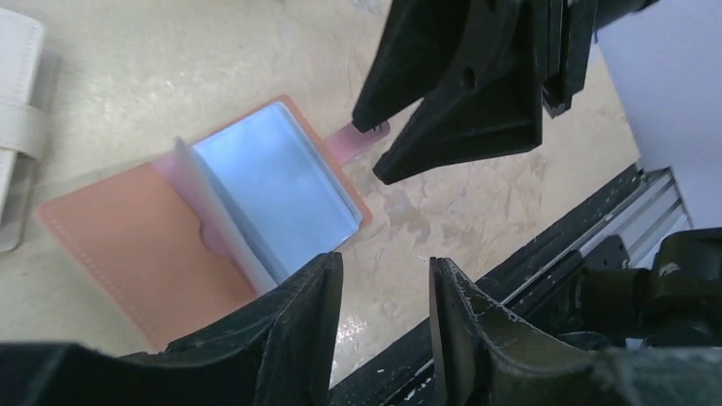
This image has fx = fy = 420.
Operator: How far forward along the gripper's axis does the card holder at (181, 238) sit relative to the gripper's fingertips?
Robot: 0.050m more.
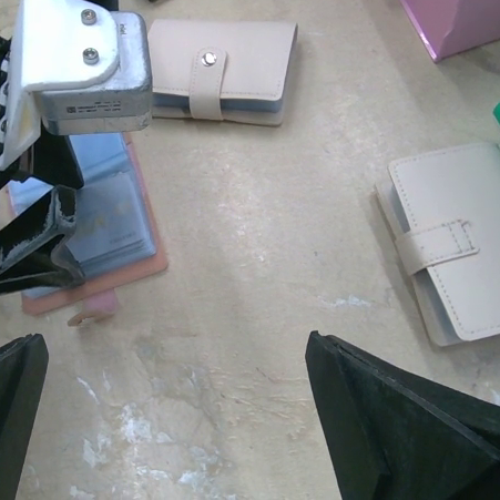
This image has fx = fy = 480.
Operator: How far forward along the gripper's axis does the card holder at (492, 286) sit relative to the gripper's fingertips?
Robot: 0.078m more.
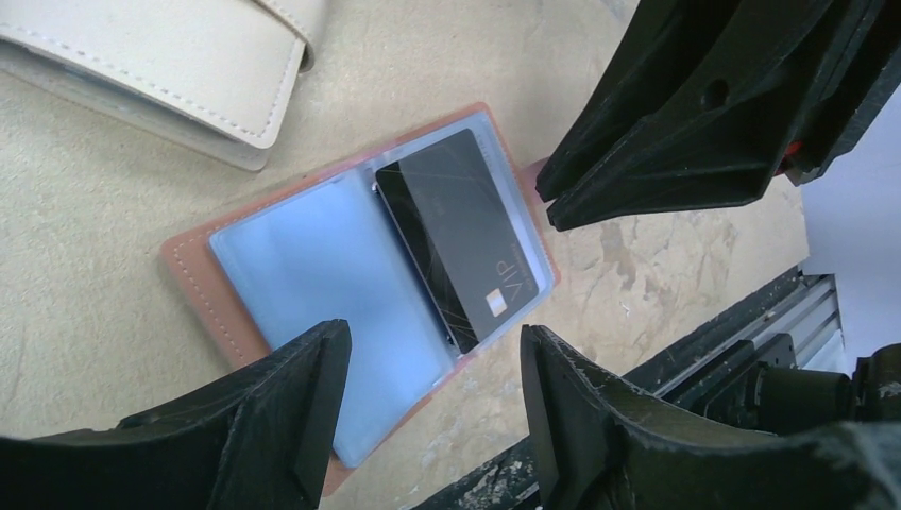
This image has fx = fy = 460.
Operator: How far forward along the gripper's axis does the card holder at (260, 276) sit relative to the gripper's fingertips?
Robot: 0.015m more.
